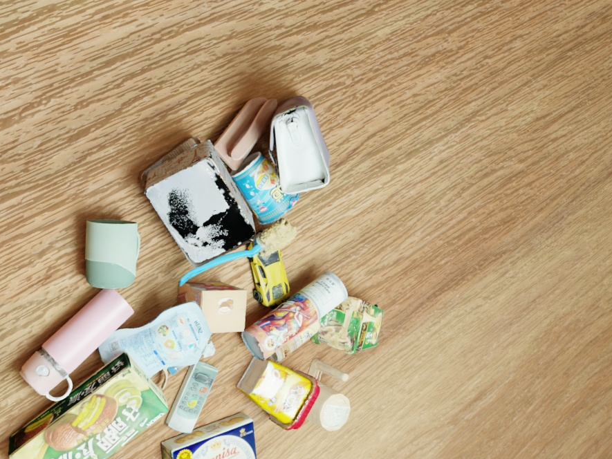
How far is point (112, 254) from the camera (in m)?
1.011
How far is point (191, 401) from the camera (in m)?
1.182
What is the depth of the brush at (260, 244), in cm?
114.6
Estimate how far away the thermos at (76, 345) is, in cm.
103.7
